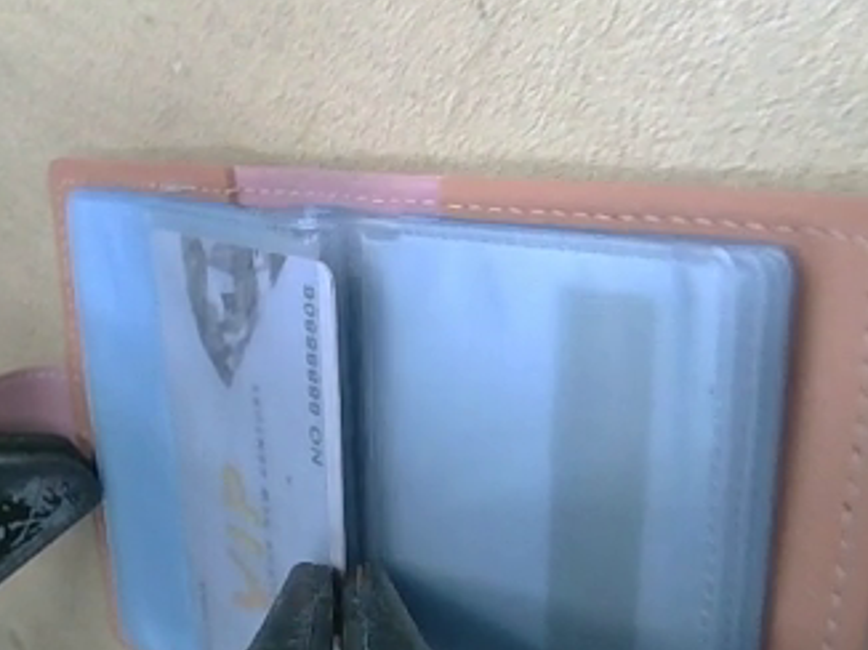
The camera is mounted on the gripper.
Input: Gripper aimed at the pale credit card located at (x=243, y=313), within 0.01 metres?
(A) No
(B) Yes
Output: A
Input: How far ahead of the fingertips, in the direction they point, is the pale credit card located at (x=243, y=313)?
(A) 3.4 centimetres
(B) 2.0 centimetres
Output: A
